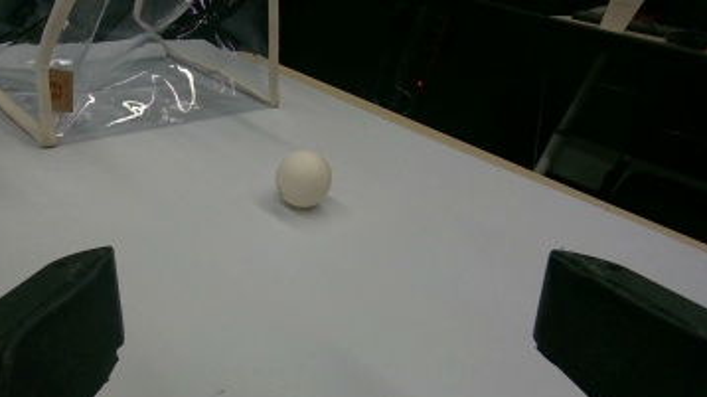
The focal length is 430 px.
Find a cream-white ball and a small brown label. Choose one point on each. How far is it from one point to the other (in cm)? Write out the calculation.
Cream-white ball: at (305, 174), depth ≈ 29.1 cm
Small brown label: at (60, 78), depth ≈ 32.7 cm
Offset across the image ≈ 20.3 cm
Depth offset = 32.7 - 29.1 = 3.6 cm
Distance = √(offset across the image² + depth offset²) = √(20.3² + 3.6²) = 20.6 cm
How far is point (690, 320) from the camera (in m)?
0.063
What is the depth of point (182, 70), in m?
0.535
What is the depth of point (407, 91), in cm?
193.3
